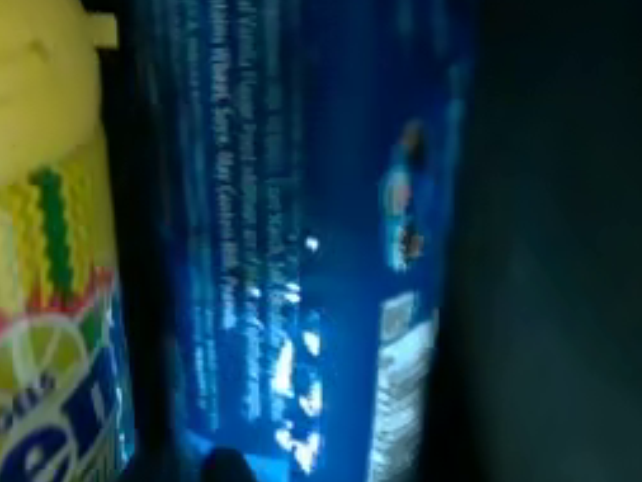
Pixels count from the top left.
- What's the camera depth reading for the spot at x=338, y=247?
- approx. 10.6 cm
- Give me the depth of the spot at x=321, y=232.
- approx. 10.5 cm
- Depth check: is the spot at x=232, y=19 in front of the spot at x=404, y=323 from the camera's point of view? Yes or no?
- yes
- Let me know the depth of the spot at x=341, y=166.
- approx. 10.1 cm
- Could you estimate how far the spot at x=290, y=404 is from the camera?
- approx. 11.6 cm
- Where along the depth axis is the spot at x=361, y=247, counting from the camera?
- approx. 10.7 cm
